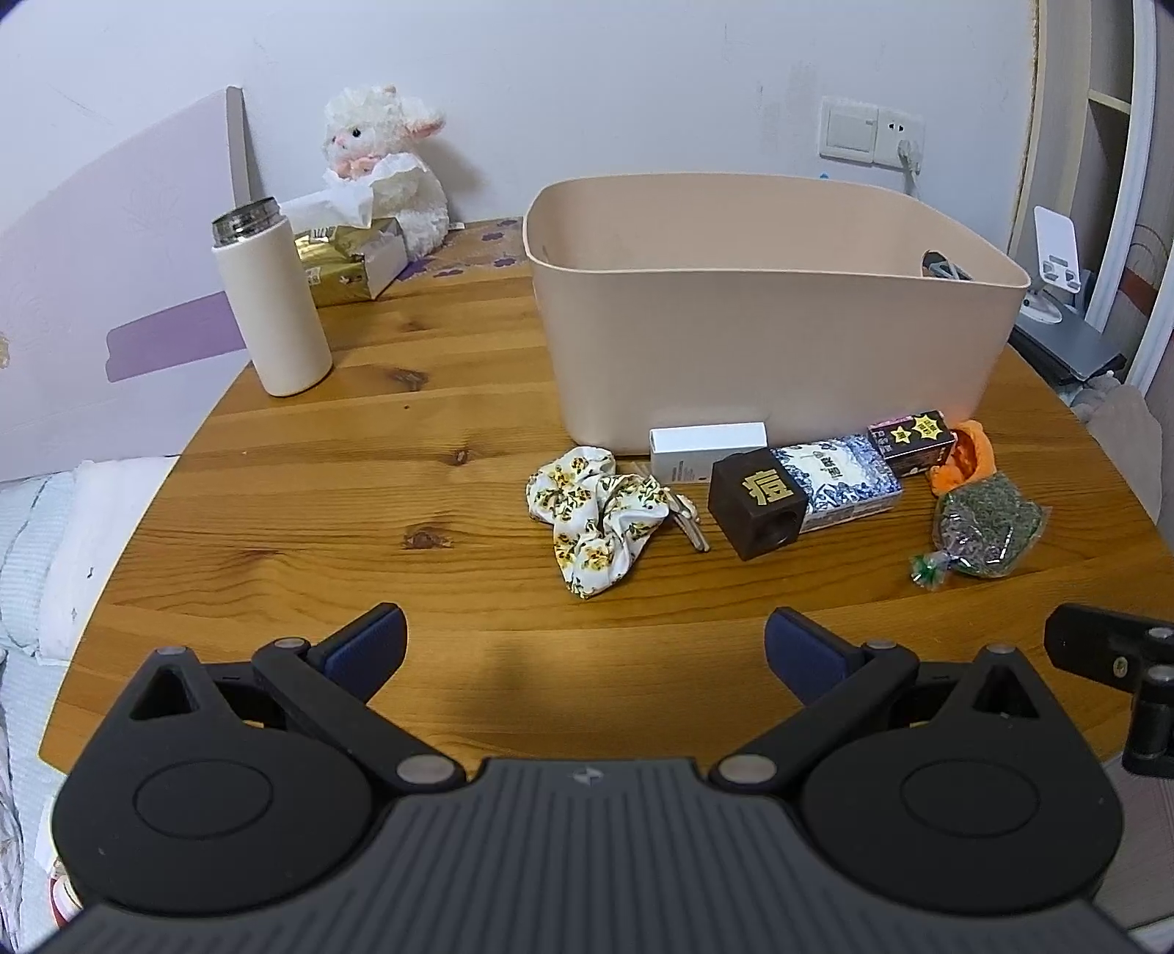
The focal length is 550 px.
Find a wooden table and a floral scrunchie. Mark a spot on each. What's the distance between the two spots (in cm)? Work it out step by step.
Wooden table: at (293, 514), depth ≈ 29.2 cm
Floral scrunchie: at (595, 507), depth ≈ 24.8 cm
Offset in the image plane ≈ 17.8 cm
Depth offset = 29.2 - 24.8 = 4.4 cm
Total distance = √(offset in the image plane² + depth offset²) = √(17.8² + 4.4²) = 18.3 cm
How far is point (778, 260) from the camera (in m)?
0.401
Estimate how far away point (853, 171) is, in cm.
61.8
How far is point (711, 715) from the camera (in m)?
0.196
